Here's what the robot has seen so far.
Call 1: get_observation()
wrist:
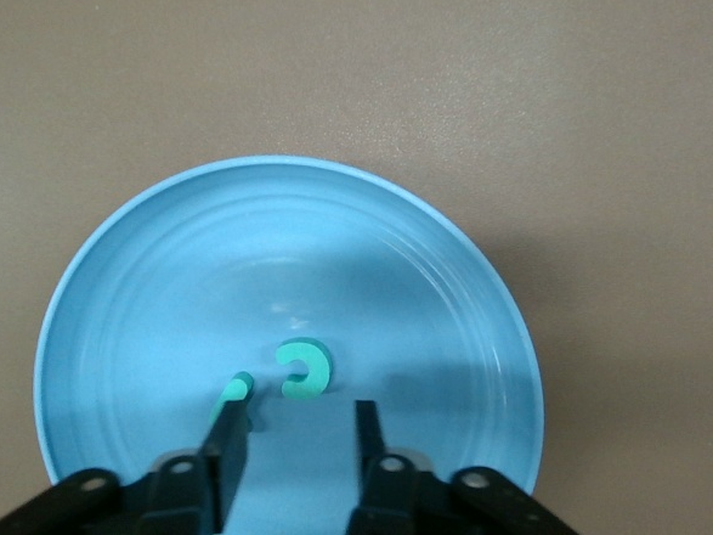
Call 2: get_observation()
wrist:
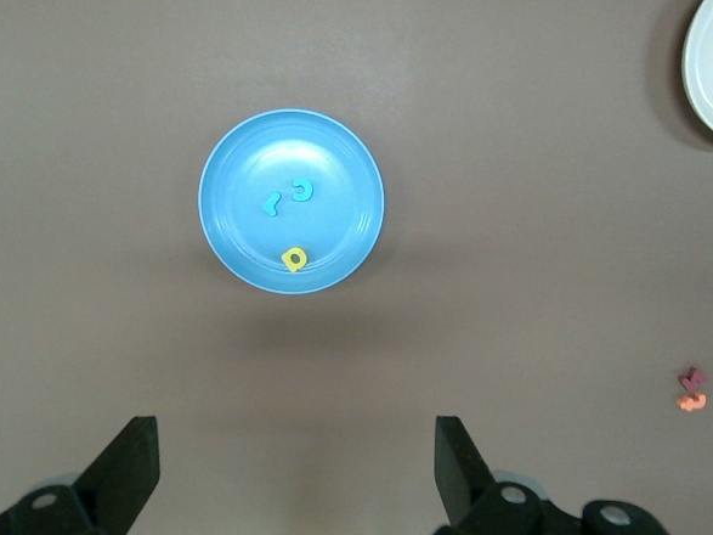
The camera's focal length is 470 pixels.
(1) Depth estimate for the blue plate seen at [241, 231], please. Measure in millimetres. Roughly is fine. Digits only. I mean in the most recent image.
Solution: 522
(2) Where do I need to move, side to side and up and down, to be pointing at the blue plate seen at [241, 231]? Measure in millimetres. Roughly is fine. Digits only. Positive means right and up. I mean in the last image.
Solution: [-87, +49]
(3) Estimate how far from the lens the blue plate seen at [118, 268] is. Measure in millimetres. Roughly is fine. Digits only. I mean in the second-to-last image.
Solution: 188
